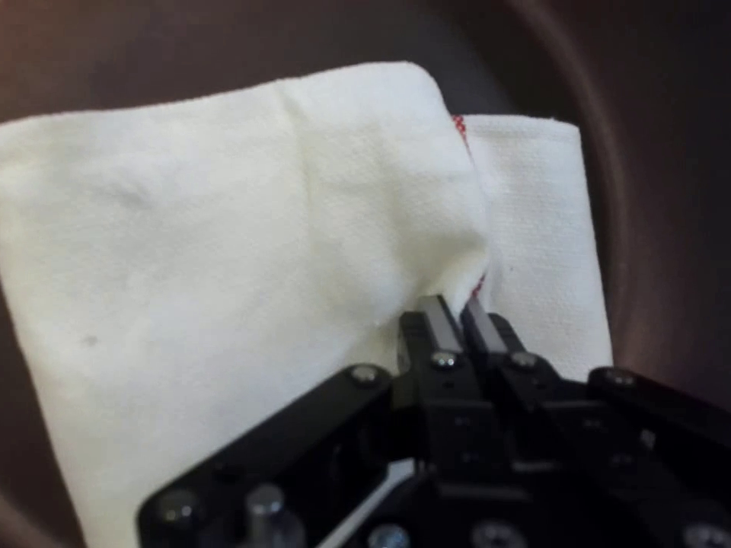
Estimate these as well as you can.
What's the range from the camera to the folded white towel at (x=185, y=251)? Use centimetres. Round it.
Looks like 16 cm.
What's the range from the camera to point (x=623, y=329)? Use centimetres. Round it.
Looks like 20 cm.
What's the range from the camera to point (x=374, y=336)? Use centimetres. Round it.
Looks like 17 cm.
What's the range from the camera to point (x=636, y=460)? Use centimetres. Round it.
Looks like 9 cm.
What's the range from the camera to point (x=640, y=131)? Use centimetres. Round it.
Looks like 19 cm.
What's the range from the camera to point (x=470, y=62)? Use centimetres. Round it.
Looks like 20 cm.
